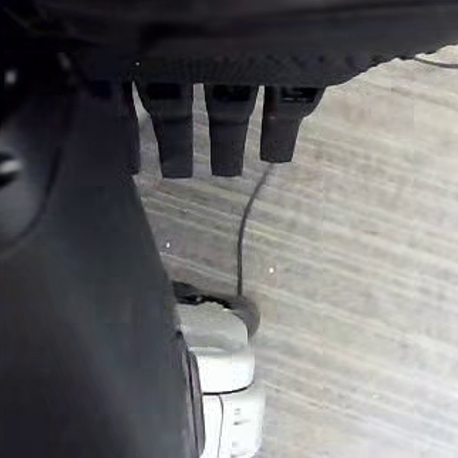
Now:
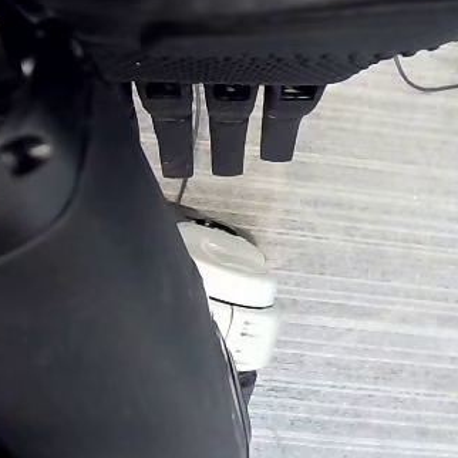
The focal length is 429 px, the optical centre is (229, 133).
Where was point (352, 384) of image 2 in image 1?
out of view
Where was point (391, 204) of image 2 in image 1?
out of view
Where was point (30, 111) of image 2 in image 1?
on the gripper
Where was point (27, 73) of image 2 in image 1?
on the gripper
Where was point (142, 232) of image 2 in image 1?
on the gripper
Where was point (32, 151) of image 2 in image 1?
on the gripper
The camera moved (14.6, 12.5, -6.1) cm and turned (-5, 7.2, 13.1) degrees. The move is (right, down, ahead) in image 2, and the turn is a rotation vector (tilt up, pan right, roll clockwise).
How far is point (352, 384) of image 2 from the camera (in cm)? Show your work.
In image 1: out of view, so can't triangulate
Estimated depth ≈ 64.7 cm
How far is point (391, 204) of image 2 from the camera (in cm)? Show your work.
In image 1: out of view, so can't triangulate
Estimated depth ≈ 69.4 cm
